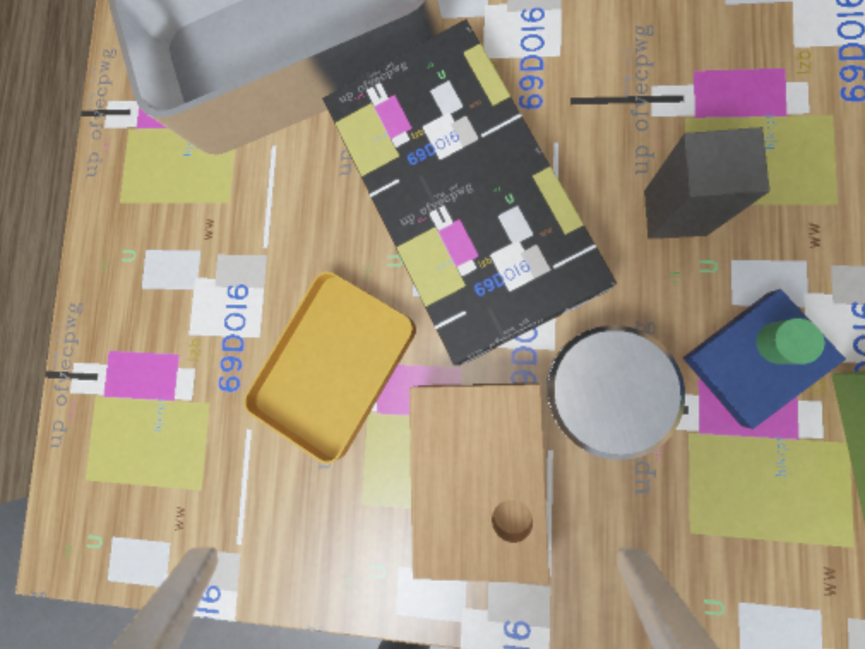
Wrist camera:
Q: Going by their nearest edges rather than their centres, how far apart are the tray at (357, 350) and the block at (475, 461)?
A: Approx. 22 mm
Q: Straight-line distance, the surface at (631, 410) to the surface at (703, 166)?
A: Approx. 152 mm
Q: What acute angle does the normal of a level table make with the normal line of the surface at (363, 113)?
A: Approx. 0 deg
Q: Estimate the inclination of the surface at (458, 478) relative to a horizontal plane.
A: Approx. 0 deg
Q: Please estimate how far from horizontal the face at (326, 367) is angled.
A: Approx. 0 deg
